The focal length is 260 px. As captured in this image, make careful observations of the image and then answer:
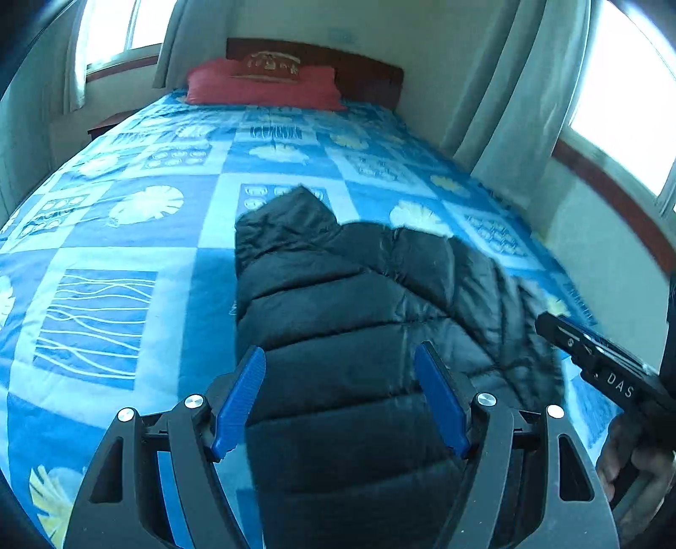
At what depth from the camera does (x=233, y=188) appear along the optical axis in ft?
1.294

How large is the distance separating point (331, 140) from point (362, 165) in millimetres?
189

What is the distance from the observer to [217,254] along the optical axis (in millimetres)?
288

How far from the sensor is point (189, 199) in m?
0.345

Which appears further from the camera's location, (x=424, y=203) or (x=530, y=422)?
(x=424, y=203)

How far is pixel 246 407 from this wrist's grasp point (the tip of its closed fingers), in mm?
61

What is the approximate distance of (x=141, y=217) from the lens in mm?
290

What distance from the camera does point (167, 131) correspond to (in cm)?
55.2

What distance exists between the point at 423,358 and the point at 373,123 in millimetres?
1264

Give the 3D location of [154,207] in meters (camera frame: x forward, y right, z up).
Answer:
(0.313, -0.293, 0.119)

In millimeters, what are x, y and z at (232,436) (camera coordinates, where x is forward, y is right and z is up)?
(66, -35, -49)

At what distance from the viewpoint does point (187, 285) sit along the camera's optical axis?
0.807 feet

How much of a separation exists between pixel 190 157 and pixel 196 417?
1.898 feet

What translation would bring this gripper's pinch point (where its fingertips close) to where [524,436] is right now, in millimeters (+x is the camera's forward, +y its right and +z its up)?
(-75, 58, -14)

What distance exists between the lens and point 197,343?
210 millimetres

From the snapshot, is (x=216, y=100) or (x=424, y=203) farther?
(x=216, y=100)

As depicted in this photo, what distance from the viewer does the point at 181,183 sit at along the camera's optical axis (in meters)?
0.372

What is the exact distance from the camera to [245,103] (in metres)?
0.894

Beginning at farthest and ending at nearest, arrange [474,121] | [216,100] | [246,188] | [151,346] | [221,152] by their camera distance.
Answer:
[216,100]
[474,121]
[221,152]
[246,188]
[151,346]

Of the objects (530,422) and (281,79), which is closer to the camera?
(530,422)

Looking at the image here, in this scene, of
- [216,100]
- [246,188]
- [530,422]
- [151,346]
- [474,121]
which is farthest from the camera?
[216,100]

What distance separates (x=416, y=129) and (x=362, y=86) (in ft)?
1.591

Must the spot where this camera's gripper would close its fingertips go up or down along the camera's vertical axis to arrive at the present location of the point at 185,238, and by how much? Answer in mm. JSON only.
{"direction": "up", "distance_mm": 93}

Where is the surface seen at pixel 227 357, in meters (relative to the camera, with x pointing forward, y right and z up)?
(0.211, -0.103, -0.067)

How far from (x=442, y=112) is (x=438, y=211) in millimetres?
835

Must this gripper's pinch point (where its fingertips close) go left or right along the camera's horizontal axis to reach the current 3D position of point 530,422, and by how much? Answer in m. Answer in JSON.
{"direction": "right", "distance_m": 0.064}

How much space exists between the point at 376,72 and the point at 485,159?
117.5 cm
